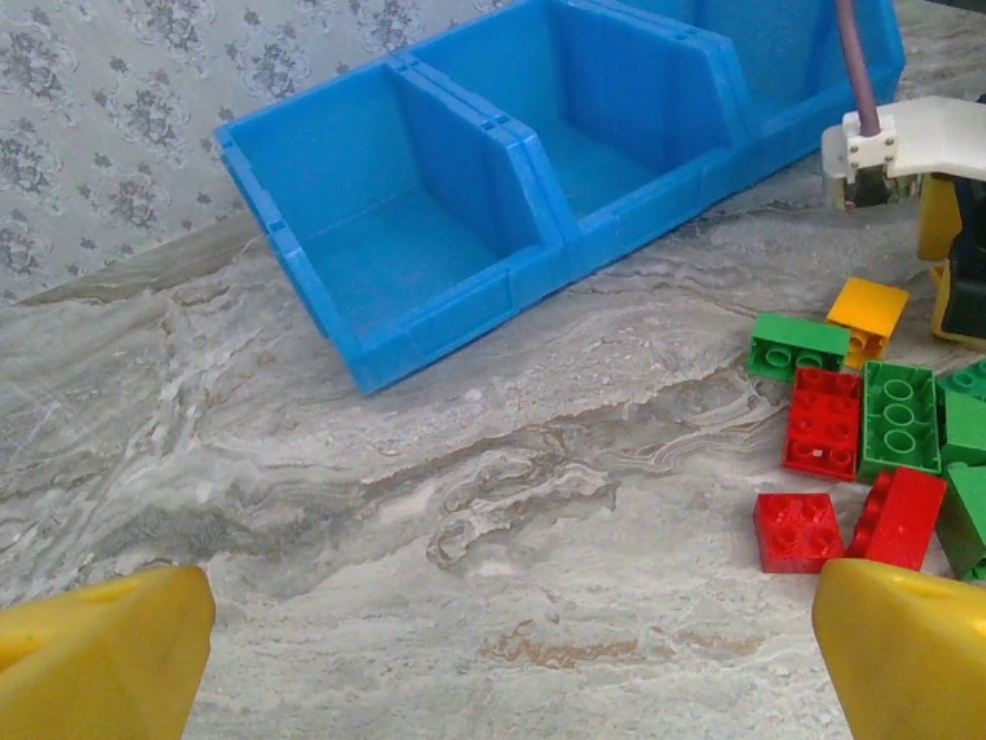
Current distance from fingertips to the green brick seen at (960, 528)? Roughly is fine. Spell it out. twenty-six centimetres
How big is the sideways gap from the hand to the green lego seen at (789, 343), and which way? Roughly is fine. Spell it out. right: fifteen centimetres
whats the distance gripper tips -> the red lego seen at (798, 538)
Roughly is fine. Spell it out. twenty-two centimetres
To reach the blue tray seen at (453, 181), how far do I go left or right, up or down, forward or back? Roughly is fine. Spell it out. left: four centimetres, up: zero centimetres, forward: forty-two centimetres
